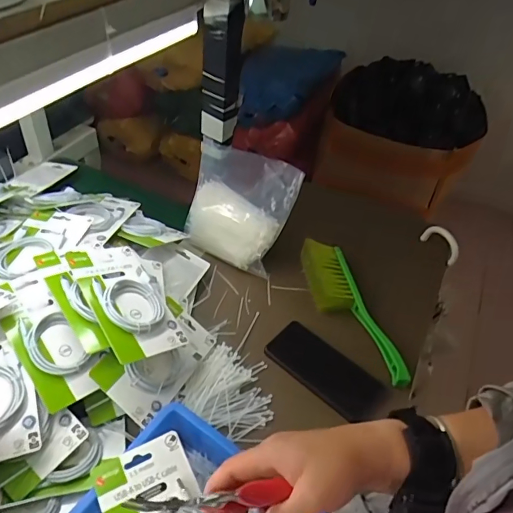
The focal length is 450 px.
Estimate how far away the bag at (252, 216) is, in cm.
77.5
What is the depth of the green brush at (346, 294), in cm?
72.3
